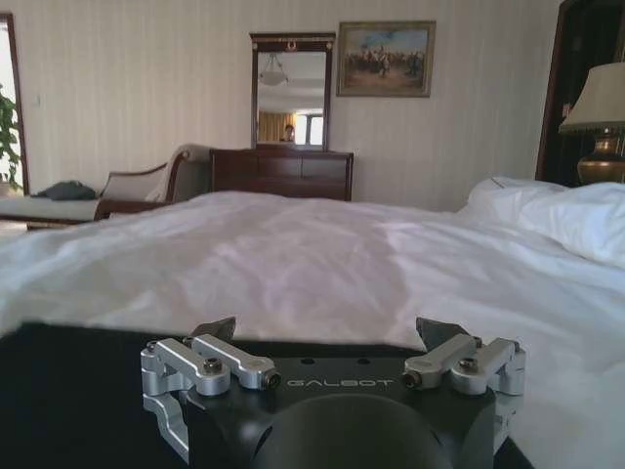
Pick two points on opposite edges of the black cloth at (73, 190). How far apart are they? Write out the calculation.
Actual size ≈ 47.8 cm
Edge pixels: (40, 191), (93, 190)
Apparent size = sqrt((93 - 40)^2 + (191 - 190)^2) = 53 px
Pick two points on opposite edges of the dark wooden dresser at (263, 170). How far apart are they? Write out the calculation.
Actual size ≈ 113.0 cm
Edge pixels: (212, 167), (350, 177)
Apparent size = sqrt((350 - 212)^2 + (177 - 167)^2) = 138 px
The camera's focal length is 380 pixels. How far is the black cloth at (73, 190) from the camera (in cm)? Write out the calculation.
Depth = focal length * actual size / apparent size = 380 * 47.8 / 53 = 342.7 cm
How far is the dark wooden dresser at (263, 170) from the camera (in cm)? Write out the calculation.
Depth = focal length * actual size / apparent size = 380 * 113.0 / 138 = 311.2 cm
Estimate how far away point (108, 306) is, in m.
0.379
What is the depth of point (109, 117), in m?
3.643
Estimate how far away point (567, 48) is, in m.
2.951
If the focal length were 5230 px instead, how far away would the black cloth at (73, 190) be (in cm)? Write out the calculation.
Depth = focal length * actual size / apparent size = 5230 * 47.8 / 53 = 4716.9 cm
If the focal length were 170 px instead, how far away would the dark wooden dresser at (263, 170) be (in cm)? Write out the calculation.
Depth = focal length * actual size / apparent size = 170 * 113.0 / 138 = 139.2 cm
